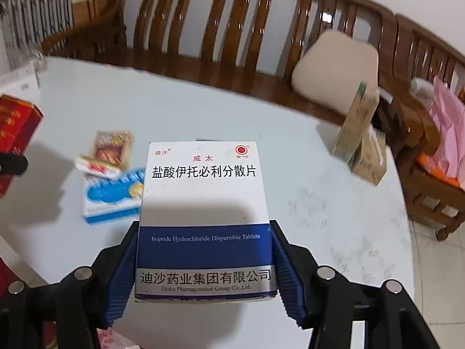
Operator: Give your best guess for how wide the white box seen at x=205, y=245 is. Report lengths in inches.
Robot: About 2.3 in
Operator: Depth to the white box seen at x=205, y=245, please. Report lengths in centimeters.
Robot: About 10.1 cm
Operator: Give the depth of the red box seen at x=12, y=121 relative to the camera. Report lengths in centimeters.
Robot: About 16.4 cm
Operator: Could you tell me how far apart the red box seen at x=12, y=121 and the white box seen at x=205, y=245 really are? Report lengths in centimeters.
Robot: About 19.7 cm
